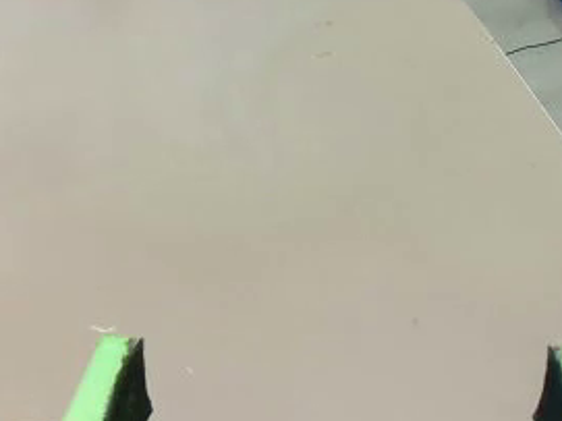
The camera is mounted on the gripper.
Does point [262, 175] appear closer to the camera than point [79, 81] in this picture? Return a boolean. True
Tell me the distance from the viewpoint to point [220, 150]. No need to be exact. About 713mm
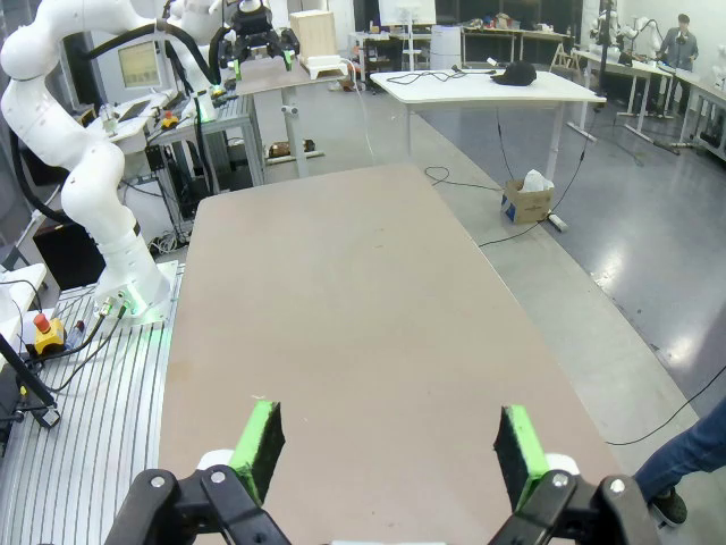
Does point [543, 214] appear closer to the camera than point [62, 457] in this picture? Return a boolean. False
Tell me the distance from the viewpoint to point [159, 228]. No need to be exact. About 2437mm
